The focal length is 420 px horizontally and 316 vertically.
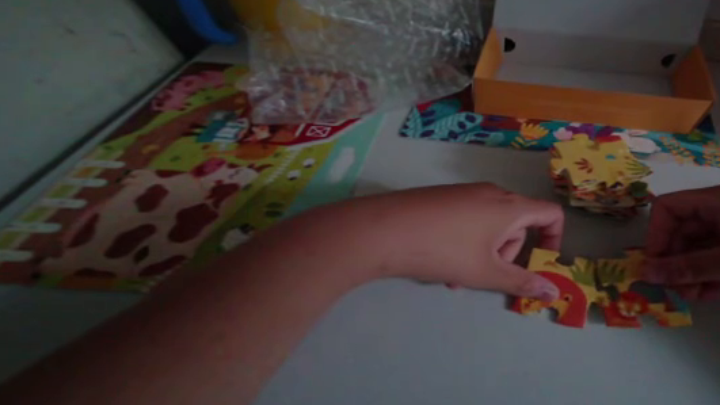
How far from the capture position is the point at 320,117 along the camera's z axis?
0.435 meters

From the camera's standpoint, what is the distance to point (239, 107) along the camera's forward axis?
0.463 meters

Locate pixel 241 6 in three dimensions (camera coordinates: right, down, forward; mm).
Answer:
(-112, -252, 439)

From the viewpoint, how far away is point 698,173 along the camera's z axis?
0.985 feet

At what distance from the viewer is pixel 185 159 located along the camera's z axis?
1.430ft

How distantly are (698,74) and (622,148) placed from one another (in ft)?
0.669

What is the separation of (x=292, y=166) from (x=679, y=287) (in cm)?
32.9

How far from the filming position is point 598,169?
0.269 metres

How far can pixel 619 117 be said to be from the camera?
0.343 m

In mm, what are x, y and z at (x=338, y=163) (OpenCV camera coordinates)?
(-17, -46, 397)

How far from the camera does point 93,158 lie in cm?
46.0

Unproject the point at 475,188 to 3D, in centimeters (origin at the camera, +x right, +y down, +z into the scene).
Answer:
(6.8, -1.0, 25.2)

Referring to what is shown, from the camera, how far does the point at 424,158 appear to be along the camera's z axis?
0.380m

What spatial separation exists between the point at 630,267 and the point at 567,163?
0.345 feet

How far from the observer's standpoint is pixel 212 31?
0.456 m
